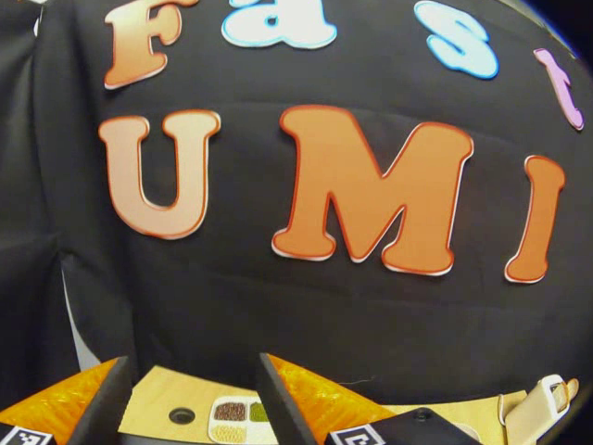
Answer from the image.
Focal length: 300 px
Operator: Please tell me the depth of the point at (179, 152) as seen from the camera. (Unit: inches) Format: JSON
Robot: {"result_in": 21.5}
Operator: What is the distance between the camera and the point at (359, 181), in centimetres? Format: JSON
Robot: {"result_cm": 50.8}
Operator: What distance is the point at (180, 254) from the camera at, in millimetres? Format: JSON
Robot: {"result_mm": 608}
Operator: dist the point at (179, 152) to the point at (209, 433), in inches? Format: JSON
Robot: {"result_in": 25.7}
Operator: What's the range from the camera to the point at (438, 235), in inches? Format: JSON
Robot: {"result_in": 19.9}
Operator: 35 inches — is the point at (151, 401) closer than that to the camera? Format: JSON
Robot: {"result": true}
